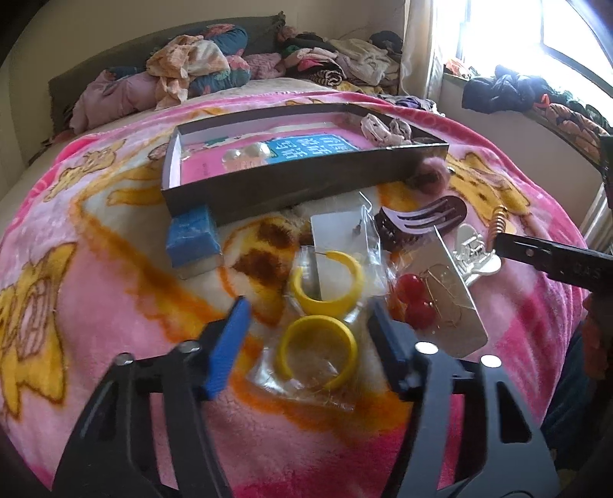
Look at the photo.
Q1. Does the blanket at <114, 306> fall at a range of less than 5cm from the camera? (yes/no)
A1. No

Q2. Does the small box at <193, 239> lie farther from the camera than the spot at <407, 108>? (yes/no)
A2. No

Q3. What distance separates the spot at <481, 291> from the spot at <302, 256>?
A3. 13.3cm

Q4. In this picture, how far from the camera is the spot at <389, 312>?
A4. 12.1cm

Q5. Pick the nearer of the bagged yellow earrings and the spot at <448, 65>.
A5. The bagged yellow earrings

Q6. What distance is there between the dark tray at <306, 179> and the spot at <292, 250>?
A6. 5.9cm

